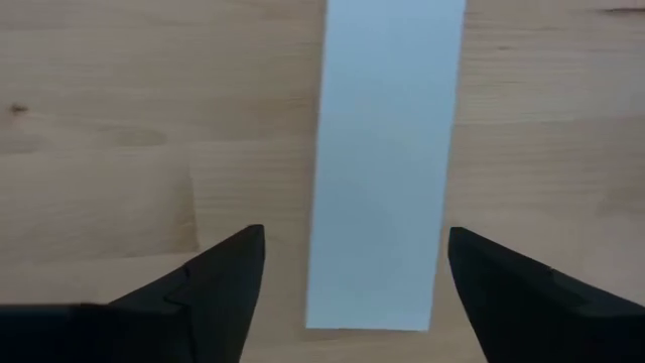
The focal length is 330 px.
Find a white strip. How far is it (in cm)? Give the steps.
Location: (393, 40)
Opposite edges: (317, 158), (447, 168)
Size in pixels = √((447 − 317)² + (168 − 158)²) = 130 px
Actual size ≈ 5.1 cm
Depth = focal length × actual size ÷ size in pixels = 330 × 5.1 ÷ 130 = 12.9 cm
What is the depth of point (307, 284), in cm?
13.3
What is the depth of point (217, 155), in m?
0.129
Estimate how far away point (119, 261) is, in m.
0.132
